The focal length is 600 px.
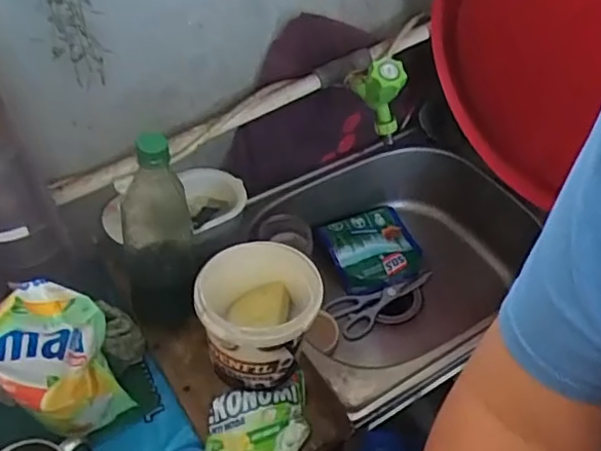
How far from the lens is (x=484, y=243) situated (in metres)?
0.997

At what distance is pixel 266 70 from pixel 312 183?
0.210 m

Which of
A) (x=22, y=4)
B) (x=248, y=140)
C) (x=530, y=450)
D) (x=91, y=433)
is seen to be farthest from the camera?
(x=248, y=140)

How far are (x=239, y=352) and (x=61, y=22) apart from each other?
38.4 centimetres

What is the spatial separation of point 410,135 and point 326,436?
0.552 meters

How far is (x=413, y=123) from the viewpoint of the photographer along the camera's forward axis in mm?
997

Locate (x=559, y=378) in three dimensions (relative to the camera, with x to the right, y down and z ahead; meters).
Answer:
(0.130, 0.077, 0.297)

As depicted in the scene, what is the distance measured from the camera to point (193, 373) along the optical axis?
0.702 meters

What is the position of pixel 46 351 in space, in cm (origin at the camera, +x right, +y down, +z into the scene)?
(-25.1, 12.5, 60.1)

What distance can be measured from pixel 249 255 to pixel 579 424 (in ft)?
1.380

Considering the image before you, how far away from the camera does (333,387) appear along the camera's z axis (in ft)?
2.374

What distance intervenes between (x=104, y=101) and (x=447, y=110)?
1.852ft

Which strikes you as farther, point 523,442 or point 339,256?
point 339,256

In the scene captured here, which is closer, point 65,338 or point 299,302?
point 65,338

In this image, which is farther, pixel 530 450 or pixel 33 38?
pixel 33 38

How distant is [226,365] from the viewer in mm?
666

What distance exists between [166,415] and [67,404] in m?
0.126

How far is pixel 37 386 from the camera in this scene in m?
0.601

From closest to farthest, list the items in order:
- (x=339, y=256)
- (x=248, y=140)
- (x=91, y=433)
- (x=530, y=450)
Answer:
(x=530, y=450) → (x=91, y=433) → (x=248, y=140) → (x=339, y=256)

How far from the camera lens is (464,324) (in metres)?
0.967

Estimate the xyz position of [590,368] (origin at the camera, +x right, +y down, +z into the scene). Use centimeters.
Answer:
(13.7, 6.8, 27.9)

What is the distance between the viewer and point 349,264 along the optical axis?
1.000 m

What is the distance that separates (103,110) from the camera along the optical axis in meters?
0.703
